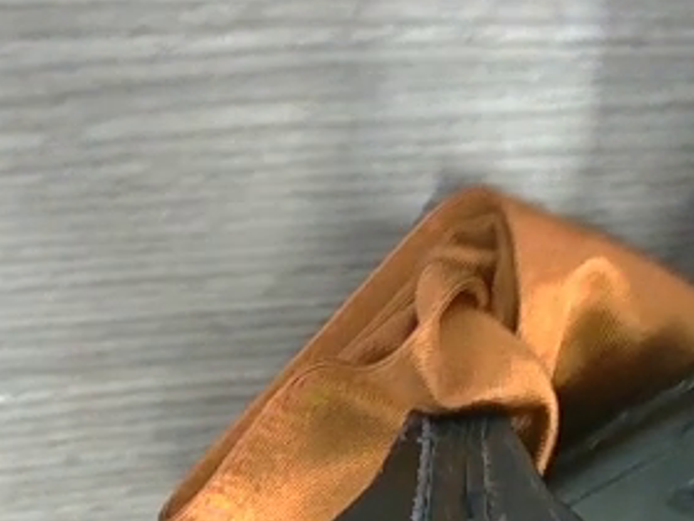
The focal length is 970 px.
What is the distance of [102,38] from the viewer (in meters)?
0.147

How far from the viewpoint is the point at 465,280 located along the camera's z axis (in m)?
0.143

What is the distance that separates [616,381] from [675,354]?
10mm

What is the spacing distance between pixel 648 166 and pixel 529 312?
0.039 metres

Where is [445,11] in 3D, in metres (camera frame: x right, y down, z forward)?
(0.016, -0.038, 0.151)

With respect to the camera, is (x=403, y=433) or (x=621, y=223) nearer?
(x=403, y=433)

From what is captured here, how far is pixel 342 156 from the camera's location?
154 mm

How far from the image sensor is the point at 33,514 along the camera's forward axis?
0.158 m

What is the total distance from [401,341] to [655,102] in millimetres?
60

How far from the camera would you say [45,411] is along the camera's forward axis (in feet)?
0.510

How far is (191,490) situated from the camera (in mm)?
149

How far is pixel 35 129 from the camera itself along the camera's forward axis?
0.486 feet

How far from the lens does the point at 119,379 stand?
15.6 cm

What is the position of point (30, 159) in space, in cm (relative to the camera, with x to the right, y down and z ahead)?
(-4.5, -1.4, 14.9)

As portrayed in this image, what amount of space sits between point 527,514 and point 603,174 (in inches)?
3.04

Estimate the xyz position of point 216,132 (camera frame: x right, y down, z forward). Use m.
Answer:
(-0.019, -0.019, 0.151)

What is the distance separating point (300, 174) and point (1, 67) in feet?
0.145

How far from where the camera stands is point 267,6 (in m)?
0.149

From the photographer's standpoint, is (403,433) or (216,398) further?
(216,398)

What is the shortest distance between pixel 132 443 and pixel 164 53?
60mm
